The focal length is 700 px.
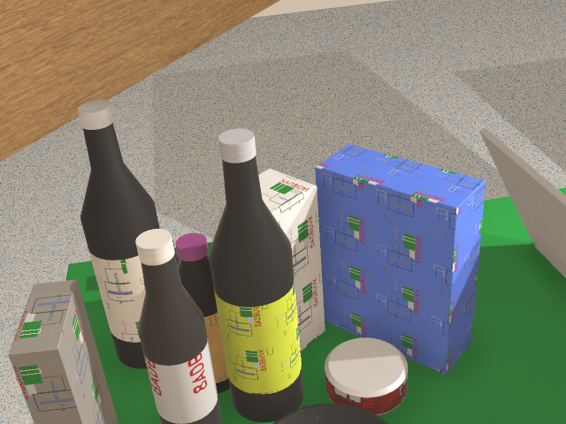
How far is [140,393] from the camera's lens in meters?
0.76

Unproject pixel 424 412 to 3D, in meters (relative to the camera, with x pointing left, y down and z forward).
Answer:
(-0.141, 0.201, 0.705)

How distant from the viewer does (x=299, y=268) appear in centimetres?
73.8

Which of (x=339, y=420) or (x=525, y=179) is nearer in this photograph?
(x=339, y=420)

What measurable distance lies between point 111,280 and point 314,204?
22.3 centimetres

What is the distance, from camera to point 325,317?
82.7 centimetres

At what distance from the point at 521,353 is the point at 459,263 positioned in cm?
15.9

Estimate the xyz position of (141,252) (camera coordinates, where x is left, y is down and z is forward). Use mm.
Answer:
(117, 33, 582)

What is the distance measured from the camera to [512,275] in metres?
0.88

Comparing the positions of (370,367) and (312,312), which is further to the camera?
(312,312)

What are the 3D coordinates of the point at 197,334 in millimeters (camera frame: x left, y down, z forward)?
(76, 109, 624)

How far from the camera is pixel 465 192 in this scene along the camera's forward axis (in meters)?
0.66

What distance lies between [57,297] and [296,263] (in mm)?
247

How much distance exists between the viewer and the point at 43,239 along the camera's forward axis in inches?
109.48

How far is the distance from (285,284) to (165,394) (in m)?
0.15

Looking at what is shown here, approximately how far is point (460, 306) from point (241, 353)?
0.755ft

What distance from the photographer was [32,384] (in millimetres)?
557

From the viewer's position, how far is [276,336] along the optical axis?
0.65 metres

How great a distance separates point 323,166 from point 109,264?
0.24m

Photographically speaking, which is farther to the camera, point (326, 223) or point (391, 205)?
point (326, 223)

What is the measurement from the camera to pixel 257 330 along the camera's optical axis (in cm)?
64.4
